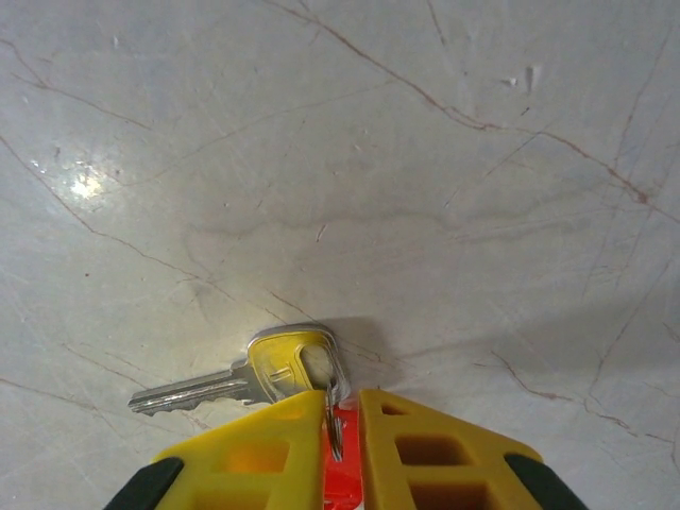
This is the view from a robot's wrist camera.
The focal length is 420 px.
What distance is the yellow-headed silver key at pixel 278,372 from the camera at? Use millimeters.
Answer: About 97 millimeters
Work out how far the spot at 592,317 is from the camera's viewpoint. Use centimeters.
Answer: About 9.3 centimeters
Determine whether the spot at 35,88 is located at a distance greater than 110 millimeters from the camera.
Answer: No
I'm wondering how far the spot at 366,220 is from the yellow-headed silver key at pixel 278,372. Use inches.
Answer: About 1.7 inches
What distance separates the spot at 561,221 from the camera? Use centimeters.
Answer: About 8.1 centimeters
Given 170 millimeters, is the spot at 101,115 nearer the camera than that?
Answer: Yes
